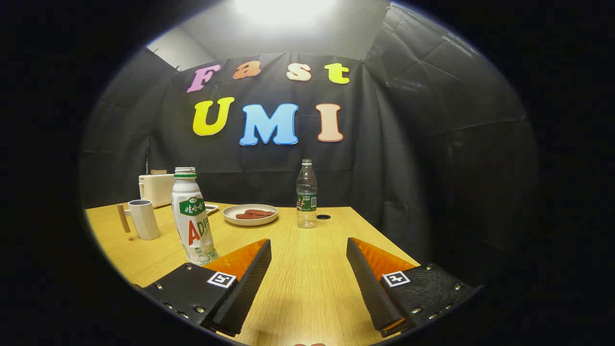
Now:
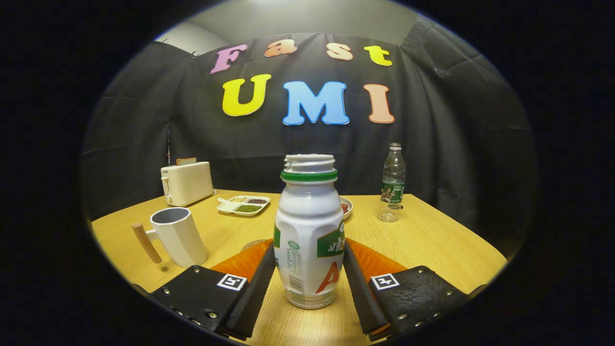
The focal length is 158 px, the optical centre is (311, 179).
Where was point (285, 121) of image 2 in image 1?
[241, 141]
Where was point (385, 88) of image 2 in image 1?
[337, 107]
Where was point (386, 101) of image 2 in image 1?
[336, 120]
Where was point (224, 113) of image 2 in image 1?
[193, 132]
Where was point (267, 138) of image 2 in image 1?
[226, 156]
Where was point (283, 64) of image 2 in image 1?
[246, 87]
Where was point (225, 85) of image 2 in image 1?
[196, 106]
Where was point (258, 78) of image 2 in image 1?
[224, 101]
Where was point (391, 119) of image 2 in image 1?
[339, 137]
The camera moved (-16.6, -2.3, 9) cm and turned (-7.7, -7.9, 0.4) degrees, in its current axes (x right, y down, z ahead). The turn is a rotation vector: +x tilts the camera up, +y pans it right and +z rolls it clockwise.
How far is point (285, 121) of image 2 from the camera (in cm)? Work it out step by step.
Same point in image 1: (241, 141)
Lens distortion: too large to triangulate
Estimated depth ~ 78.2 cm
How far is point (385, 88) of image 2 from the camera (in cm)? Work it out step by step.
Same point in image 1: (337, 107)
Lens distortion: too large to triangulate
Estimated depth ~ 72.2 cm
